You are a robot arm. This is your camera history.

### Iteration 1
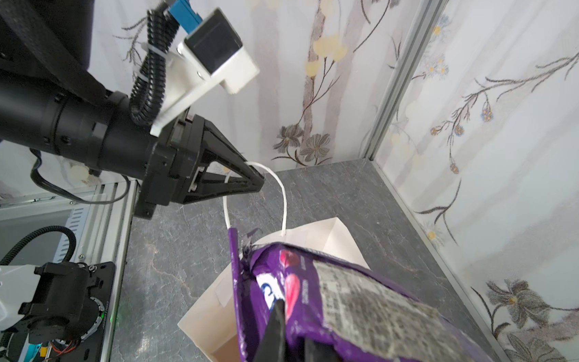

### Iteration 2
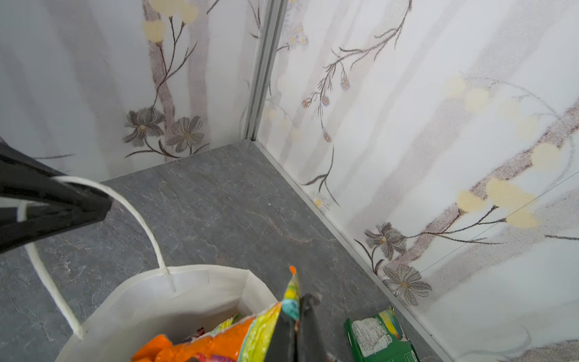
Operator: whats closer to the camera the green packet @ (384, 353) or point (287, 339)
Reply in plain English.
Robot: Of the green packet @ (384, 353) and point (287, 339), nearest the camera position is point (287, 339).
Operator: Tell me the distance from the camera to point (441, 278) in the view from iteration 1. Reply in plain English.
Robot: By my estimate, point (441, 278) in the view from iteration 1 is 54.1 centimetres from the camera.
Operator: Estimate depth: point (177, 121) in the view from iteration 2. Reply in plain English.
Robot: Looking through the camera, point (177, 121) in the view from iteration 2 is about 58.7 centimetres away.
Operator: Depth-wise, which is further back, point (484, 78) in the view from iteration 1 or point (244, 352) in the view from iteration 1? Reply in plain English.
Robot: Measured from the camera, the farther of point (484, 78) in the view from iteration 1 and point (244, 352) in the view from iteration 1 is point (484, 78) in the view from iteration 1.
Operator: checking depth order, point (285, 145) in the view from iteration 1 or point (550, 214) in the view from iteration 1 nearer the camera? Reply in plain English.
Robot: Of point (285, 145) in the view from iteration 1 and point (550, 214) in the view from iteration 1, the camera is closer to point (550, 214) in the view from iteration 1.
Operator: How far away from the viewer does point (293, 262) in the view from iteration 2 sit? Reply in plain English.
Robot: The z-distance from the camera to point (293, 262) in the view from iteration 2 is 52.5 centimetres.
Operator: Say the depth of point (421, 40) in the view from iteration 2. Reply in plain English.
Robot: The camera is separated from point (421, 40) in the view from iteration 2 by 38.2 centimetres.
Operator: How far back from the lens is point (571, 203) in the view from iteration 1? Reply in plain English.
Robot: The estimated depth of point (571, 203) in the view from iteration 1 from the camera is 36.0 centimetres.
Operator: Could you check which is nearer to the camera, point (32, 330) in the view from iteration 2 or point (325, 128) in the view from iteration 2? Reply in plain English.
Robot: Of point (32, 330) in the view from iteration 2 and point (325, 128) in the view from iteration 2, the lower depth value goes to point (32, 330) in the view from iteration 2.
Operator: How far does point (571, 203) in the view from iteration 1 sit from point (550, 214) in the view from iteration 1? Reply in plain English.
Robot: The straight-line distance between point (550, 214) in the view from iteration 1 and point (571, 203) in the view from iteration 1 is 3.2 centimetres.
